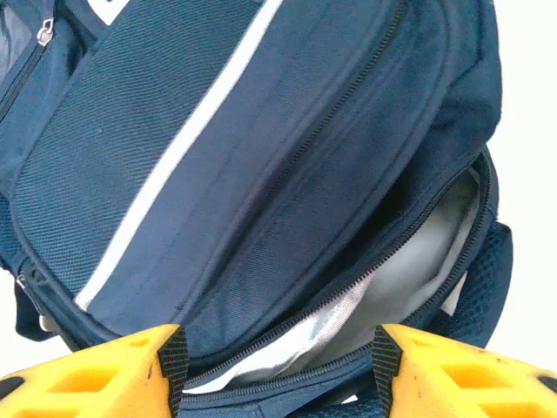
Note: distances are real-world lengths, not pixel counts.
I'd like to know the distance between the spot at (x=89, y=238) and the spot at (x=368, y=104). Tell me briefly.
Around 16 cm, point to point.
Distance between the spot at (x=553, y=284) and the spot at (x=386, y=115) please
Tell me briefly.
Looks like 15 cm.
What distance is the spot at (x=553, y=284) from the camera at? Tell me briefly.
About 19 cm from the camera.
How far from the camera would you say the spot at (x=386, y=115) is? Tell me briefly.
It's 14 cm away.
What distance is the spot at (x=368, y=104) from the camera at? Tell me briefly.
Close to 14 cm.
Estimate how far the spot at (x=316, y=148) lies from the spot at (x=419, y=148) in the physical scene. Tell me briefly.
Around 5 cm, point to point.
